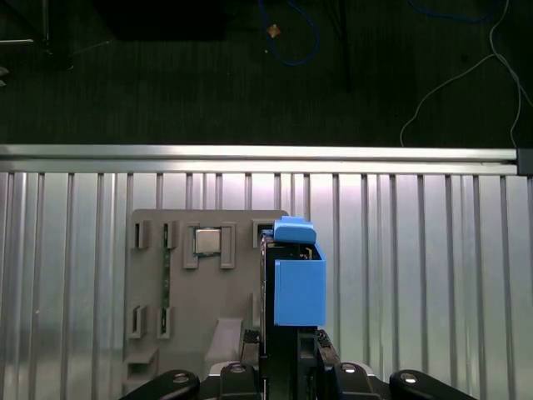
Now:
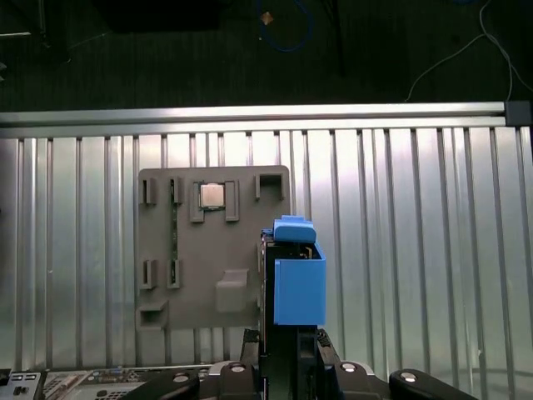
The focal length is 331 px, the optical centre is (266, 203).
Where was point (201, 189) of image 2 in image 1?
[196, 234]
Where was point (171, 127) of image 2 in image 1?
[167, 165]
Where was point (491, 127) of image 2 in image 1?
[502, 175]
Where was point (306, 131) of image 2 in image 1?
[308, 174]
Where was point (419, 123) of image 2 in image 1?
[427, 169]
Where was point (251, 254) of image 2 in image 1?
[245, 302]
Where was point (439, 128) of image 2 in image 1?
[447, 175]
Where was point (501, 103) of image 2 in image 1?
[514, 151]
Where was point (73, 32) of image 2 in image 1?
[77, 39]
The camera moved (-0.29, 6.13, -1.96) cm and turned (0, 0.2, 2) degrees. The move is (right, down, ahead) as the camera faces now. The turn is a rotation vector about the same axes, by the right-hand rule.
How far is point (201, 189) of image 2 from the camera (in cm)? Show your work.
Match in image 1: (196, 234)
Lens distortion: small
With the camera's turn undone = (196, 234) rotated by (0, -0.2, -2) degrees = (196, 236)
Disparity in y = 236 − 189 = 47 px
Pixels from centre = 236 − 203 = 33 px
Depth = (focal length × move down − pixels from centre × move ahead) ÷ disparity = (331 × 6.13 − 33 × (-1.96)) ÷ 47 = (2029.03 − (-64.68)) ÷ 47 = 2093.71 ÷ 47 = 44.5 cm
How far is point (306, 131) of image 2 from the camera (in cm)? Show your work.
Match in image 1: (308, 174)
Lens distortion: small
With the camera's turn undone = (308, 174) rotated by (0, -0.2, -2) degrees = (306, 173)
Disparity in y = 173 − 131 = 42 px
Pixels from centre = 173 − 203 = -30 px
Depth = (focal length × move down − pixels from centre × move ahead) ÷ disparity = (331 × 6.13 − (-30) × (-1.96)) ÷ 42 = (2029.03 − 58.8) ÷ 42 = 1970.23 ÷ 42 = 46.9 cm
